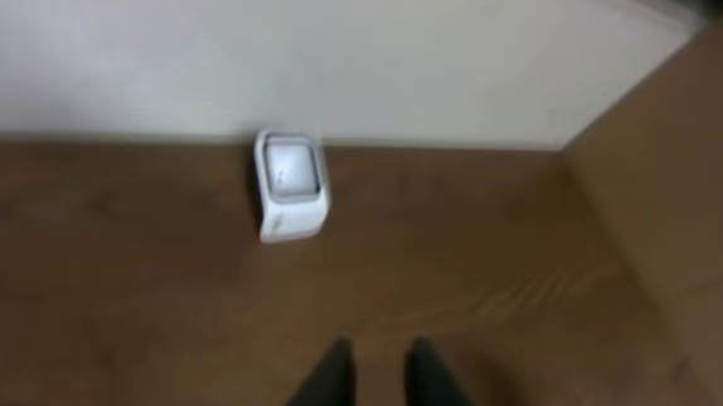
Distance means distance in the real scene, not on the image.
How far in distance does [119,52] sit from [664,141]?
3.162 feet

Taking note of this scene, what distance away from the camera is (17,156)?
500mm

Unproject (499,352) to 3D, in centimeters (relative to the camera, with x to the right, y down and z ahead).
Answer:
(22.1, 23.9, 64.0)

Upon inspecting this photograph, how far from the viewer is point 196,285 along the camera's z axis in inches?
19.82

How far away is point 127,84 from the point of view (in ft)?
1.531

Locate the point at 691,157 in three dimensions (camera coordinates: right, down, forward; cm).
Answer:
(65.8, -9.1, 78.7)

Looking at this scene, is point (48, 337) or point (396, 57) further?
point (396, 57)

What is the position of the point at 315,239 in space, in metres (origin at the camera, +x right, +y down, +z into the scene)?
(-0.067, 0.055, 0.615)

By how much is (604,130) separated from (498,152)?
25.1 centimetres

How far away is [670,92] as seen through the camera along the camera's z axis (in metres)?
0.815

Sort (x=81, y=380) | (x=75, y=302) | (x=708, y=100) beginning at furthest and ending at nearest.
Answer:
1. (x=708, y=100)
2. (x=75, y=302)
3. (x=81, y=380)

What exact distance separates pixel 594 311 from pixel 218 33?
31.89 inches

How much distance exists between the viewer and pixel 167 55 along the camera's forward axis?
1.482 ft

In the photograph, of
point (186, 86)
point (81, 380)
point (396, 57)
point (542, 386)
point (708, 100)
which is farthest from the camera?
point (708, 100)

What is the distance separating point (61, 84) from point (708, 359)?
3.755 feet

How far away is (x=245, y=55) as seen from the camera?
1.584ft

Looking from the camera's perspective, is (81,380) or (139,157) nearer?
(81,380)

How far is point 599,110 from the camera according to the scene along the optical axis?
90.8 centimetres

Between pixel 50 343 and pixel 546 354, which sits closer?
pixel 50 343

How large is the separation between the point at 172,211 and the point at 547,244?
0.712 m

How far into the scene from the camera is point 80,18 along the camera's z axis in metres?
0.394

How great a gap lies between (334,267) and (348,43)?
1.002 feet

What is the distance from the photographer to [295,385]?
485 millimetres
